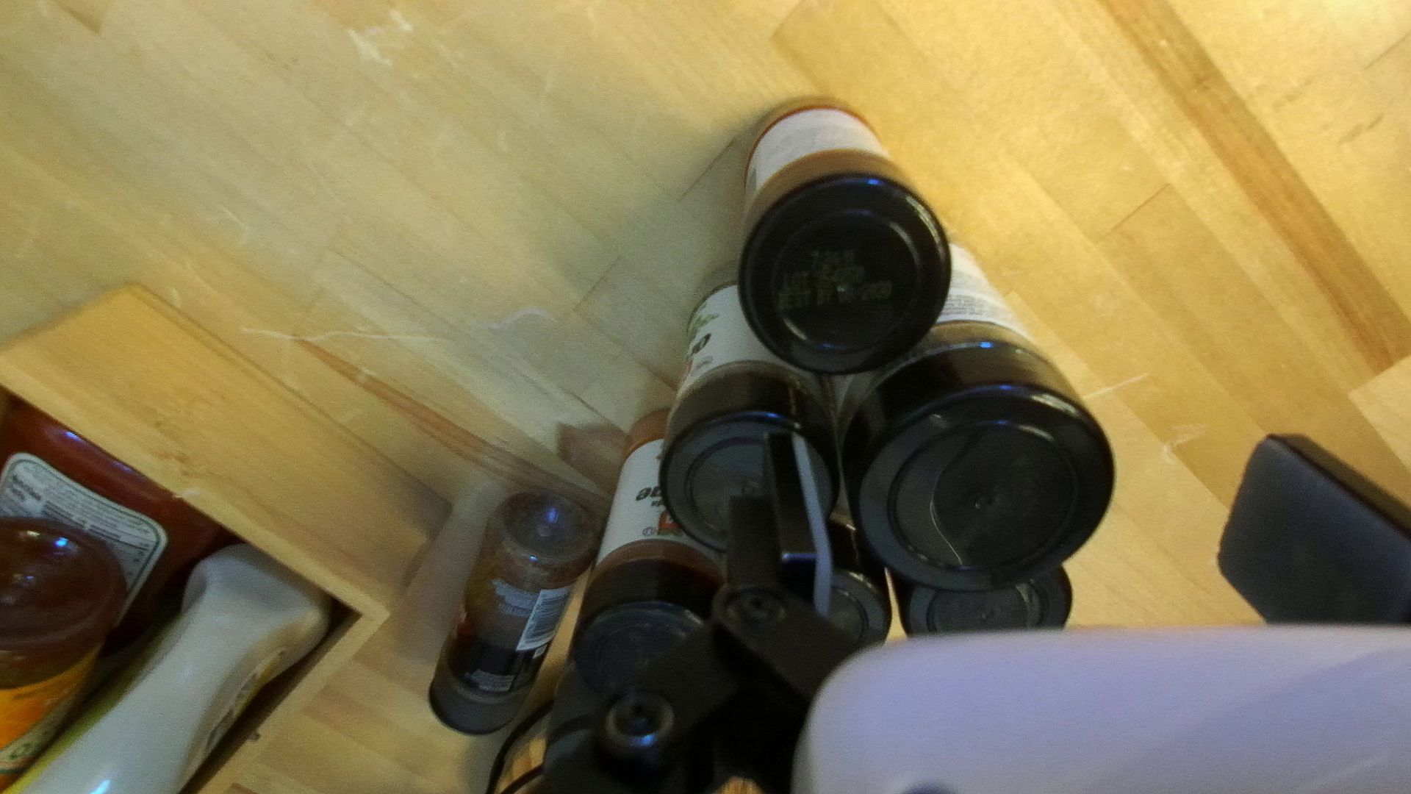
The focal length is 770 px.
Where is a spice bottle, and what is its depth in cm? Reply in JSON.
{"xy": [541, 530], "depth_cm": 30.2}
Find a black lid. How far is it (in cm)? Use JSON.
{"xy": [1031, 605], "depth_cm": 20.2}
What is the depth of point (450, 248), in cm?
27.4
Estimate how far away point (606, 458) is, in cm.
31.5
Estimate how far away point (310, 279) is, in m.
0.28
